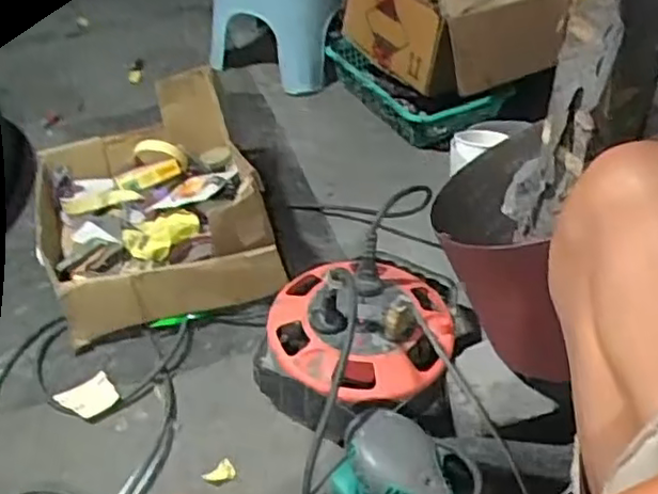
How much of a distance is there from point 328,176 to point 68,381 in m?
0.541

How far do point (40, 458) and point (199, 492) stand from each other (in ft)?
0.576

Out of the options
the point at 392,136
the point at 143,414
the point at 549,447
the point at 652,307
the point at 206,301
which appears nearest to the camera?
the point at 652,307

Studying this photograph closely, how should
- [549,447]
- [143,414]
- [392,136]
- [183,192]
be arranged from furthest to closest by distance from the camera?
1. [392,136]
2. [183,192]
3. [143,414]
4. [549,447]

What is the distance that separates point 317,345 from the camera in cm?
74.7

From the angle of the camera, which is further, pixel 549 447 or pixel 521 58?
pixel 521 58

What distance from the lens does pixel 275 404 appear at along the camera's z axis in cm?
79.4

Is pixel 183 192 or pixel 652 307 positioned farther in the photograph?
pixel 183 192

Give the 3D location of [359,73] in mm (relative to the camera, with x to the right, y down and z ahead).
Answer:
(55, -314, 1285)

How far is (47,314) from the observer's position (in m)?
0.864

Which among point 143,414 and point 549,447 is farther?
point 143,414

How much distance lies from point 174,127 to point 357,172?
0.305 m

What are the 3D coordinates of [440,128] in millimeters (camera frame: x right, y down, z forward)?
(186, -197, 1186)

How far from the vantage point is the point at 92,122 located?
1.291m

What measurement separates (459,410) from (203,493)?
0.275 m

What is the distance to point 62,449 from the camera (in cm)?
76.0

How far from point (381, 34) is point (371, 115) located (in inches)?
5.92

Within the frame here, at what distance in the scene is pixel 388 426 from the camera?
25.00 inches

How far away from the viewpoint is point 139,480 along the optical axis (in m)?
0.734

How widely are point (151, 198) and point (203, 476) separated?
17.15 inches

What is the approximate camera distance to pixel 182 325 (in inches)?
34.34

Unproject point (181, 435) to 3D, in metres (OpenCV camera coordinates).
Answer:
(-0.161, 0.205, 0.773)

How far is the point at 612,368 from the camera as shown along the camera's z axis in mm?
407
